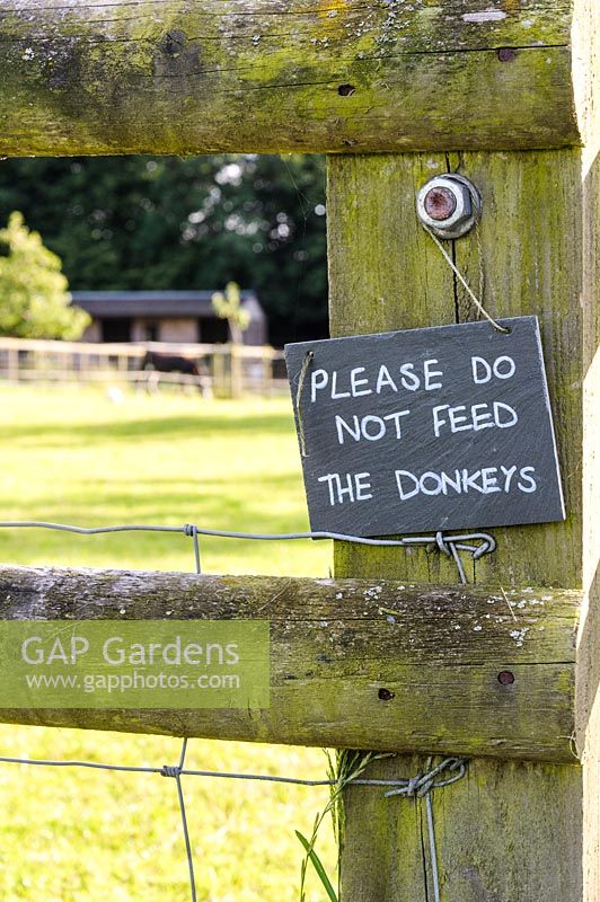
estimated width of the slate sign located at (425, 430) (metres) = 0.19
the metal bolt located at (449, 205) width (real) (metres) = 0.05
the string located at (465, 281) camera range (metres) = 1.31
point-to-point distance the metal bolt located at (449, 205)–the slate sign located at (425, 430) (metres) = 0.16
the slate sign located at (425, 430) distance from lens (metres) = 1.32
